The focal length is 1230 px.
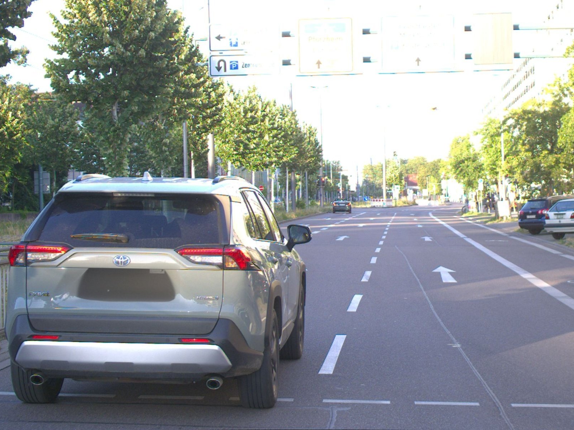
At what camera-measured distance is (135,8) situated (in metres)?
27.3

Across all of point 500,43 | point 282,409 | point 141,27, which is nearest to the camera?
point 282,409

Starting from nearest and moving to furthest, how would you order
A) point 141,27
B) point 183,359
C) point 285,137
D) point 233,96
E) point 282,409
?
point 183,359 → point 282,409 → point 141,27 → point 233,96 → point 285,137

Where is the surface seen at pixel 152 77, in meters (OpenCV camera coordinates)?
(-2.99, -3.03, 27.26)

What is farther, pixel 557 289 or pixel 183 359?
pixel 557 289

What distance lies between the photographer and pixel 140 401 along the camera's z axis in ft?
24.7

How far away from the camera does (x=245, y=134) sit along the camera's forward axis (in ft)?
187

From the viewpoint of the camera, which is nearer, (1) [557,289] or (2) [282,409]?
(2) [282,409]

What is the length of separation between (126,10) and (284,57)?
13.5 meters

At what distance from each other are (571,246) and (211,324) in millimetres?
32879

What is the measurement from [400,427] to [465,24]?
32302mm

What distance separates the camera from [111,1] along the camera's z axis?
89.0 feet

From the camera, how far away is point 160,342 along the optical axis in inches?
295

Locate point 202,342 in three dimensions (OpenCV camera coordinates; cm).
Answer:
(-51, 77, 746)

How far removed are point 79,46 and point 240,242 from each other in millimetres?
21203

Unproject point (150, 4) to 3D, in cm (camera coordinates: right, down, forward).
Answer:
(-301, -463, 2723)

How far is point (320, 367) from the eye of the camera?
38.1 ft

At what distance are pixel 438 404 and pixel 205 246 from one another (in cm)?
290

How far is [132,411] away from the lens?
778cm

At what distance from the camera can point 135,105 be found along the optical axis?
27903 mm

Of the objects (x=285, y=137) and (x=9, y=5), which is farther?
(x=285, y=137)

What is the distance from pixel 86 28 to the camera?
27718mm

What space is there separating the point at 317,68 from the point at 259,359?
3305 centimetres
